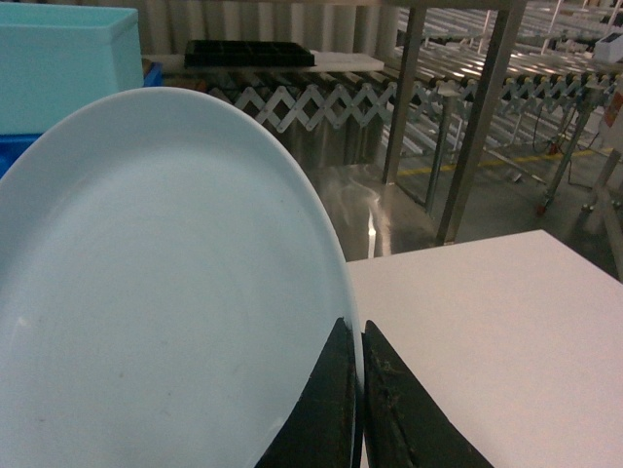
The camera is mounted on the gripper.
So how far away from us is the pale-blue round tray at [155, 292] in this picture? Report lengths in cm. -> 13.5 cm.
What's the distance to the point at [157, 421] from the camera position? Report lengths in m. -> 0.125 m.
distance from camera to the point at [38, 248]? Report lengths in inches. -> 6.0 in.
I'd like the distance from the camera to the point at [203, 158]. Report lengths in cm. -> 13.4 cm.
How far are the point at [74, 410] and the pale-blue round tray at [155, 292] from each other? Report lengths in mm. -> 49 mm.
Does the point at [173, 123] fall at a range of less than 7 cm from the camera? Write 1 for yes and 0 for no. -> 0
